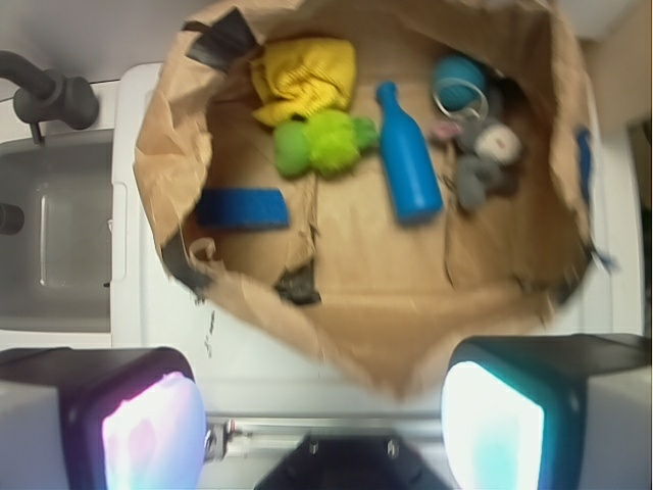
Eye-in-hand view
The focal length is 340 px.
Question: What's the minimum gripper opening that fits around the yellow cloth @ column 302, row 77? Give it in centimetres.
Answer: Something like 5.1 centimetres.

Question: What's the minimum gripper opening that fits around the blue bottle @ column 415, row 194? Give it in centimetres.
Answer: Something like 3.2 centimetres.

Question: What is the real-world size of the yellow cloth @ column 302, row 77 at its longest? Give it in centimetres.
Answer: Roughly 7.4 centimetres.

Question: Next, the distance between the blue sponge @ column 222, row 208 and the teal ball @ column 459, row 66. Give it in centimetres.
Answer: Somewhere around 19.9 centimetres.

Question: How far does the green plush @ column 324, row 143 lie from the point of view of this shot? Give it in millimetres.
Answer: About 231 millimetres from the camera.

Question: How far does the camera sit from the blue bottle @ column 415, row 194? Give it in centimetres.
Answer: It's about 22.7 centimetres away.

